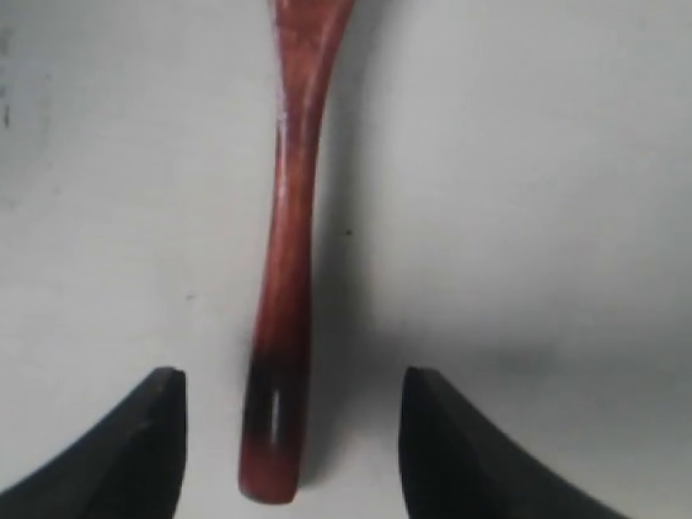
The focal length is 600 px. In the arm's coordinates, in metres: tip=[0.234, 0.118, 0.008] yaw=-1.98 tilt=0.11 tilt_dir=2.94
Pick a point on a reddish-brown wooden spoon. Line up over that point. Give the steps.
Reddish-brown wooden spoon: pixel (311, 10)
Spot straight below the gripper: (296, 381)
Gap right in the picture ≈ 0.001 m
Gap up in the picture ≈ 0.072 m
Picture right, in the arm's axes = (cos(yaw), sin(yaw)) = (cos(-1.98), sin(-1.98)) = (-0.398, -0.917)
Picture up, in the arm's axes = (-sin(yaw), cos(yaw)) = (0.917, -0.398)
Move = gap right × picture right + gap up × picture up = 0.001 × (-0.398, -0.917) + 0.072 × (0.917, -0.398) = (0.066, -0.030) m
New position = tip + move = (0.234, 0.118) + (0.066, -0.030) = (0.300, 0.088) m
Distance to move = √(0.066² + (-0.030)²) = 0.072 m
Lined up before moving (within 0.02 m)? 0.072 ≥ 0.02, so no
